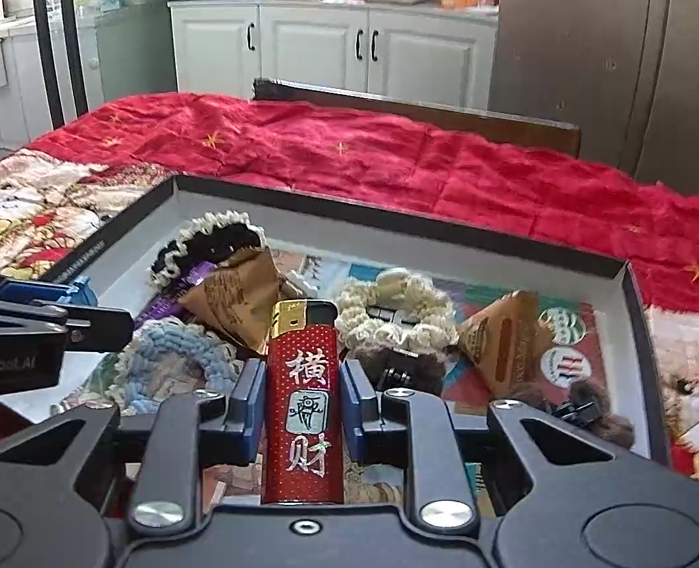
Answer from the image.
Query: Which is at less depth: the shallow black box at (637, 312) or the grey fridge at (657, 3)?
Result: In this photo, of the shallow black box at (637, 312) and the grey fridge at (657, 3), the one closer to the camera is the shallow black box.
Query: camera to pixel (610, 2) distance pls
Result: From where the picture was taken, pixel (610, 2) is about 947 millimeters away.
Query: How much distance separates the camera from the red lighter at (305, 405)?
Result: The distance between the lens and the red lighter at (305, 405) is 132 millimeters.
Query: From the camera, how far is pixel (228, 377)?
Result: The distance from the camera to pixel (228, 377) is 216 millimeters.
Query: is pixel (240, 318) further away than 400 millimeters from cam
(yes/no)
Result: no
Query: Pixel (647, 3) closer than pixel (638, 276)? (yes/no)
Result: no
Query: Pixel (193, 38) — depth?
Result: The distance between the camera and pixel (193, 38) comes out to 1811 millimeters.
